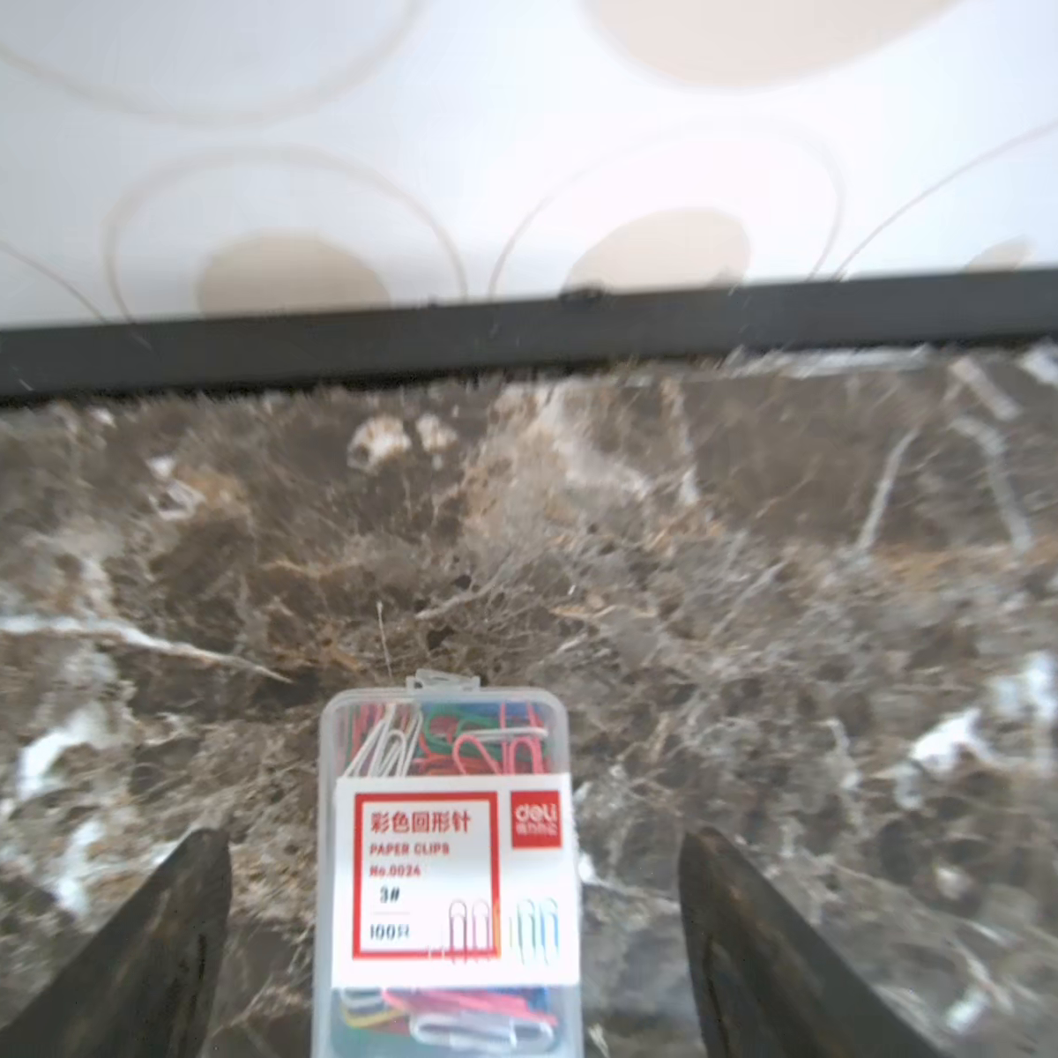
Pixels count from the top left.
i wonder if the label near <456, 909> is wider than 20 millimetres
True or false?
Answer:
True
